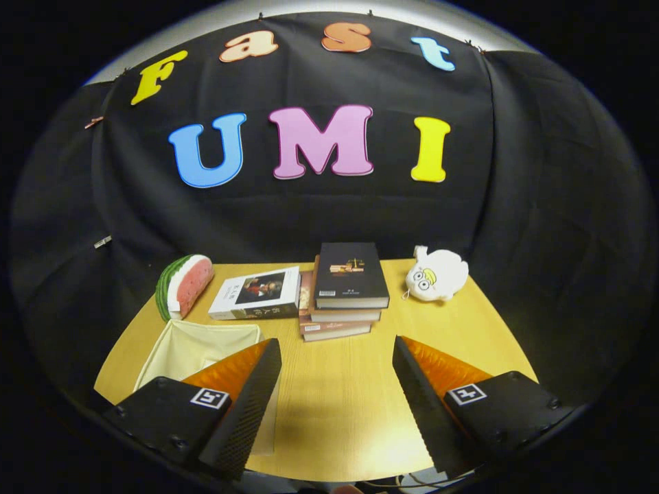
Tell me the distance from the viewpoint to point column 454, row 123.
0.679 m

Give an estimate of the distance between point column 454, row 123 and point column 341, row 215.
0.665 m

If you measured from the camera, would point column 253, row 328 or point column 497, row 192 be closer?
Point column 253, row 328

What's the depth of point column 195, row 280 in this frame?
0.637 m

